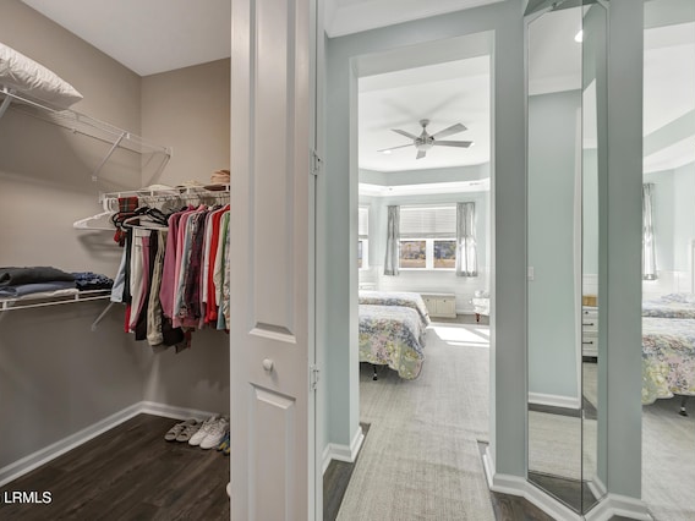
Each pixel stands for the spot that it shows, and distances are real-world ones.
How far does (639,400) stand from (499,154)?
1266mm

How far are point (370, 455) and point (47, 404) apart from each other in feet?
6.62

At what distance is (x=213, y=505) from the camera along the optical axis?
1525 mm

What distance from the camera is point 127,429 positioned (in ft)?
6.96

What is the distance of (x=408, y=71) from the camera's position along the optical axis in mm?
2547

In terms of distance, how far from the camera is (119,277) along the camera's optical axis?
1.86 meters

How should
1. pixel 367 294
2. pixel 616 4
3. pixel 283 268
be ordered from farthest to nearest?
pixel 367 294
pixel 616 4
pixel 283 268

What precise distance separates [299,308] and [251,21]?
0.96 m

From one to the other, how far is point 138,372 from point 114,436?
45 centimetres

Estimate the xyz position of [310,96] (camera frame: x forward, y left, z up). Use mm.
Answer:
(853, 107, 475)

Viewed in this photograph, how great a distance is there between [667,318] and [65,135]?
3.10 metres

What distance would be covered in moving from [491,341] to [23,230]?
2.78m

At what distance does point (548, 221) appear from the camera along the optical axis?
158cm

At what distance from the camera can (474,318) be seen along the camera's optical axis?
5.98 metres

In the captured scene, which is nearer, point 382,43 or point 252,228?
point 252,228

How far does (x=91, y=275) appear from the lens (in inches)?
72.5

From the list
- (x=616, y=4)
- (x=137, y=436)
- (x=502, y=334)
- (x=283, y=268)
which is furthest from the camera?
(x=137, y=436)

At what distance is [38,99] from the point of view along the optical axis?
5.05 ft

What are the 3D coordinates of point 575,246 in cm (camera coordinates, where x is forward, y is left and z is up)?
(147, -114, 7)

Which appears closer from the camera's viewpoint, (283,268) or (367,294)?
(283,268)

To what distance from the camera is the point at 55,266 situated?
1859mm

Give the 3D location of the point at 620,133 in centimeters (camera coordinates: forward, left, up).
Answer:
(116, -108, 50)

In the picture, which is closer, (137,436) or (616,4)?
(616,4)
